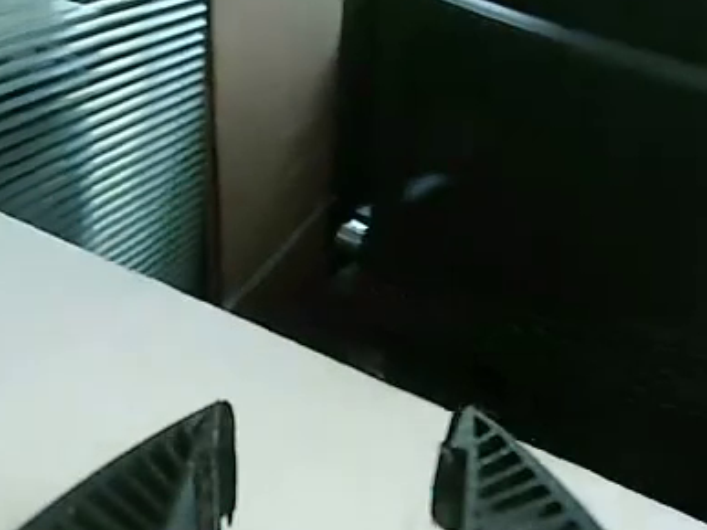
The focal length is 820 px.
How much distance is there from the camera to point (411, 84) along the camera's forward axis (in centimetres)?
68.3

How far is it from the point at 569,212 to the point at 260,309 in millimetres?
708

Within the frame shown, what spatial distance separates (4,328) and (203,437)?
0.452 metres

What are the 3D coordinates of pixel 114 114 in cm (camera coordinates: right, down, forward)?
(-29.4, -18.6, 100.1)

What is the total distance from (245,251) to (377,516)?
0.799 meters

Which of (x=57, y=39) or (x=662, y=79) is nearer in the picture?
(x=662, y=79)

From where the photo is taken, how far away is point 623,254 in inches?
27.19

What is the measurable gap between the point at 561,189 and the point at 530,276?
9.3cm

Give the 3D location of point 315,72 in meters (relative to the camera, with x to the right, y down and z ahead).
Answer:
(-0.060, -0.296, 1.277)

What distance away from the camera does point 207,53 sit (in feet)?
3.372

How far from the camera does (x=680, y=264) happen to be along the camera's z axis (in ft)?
2.216

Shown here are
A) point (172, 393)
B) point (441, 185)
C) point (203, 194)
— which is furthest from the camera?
point (203, 194)

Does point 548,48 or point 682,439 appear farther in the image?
point 682,439

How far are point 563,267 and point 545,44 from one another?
0.197 m

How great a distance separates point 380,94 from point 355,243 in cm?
18.2

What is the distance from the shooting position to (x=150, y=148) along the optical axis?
1.082 meters

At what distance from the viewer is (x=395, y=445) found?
49.7cm

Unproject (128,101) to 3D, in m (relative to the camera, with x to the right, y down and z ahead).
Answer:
(-0.280, -0.204, 1.017)

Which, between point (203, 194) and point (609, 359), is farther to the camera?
point (203, 194)

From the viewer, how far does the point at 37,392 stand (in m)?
0.483

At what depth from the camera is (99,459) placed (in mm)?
450

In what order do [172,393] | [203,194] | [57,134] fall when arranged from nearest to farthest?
[172,393] → [57,134] → [203,194]

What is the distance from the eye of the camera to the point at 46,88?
35.29 inches
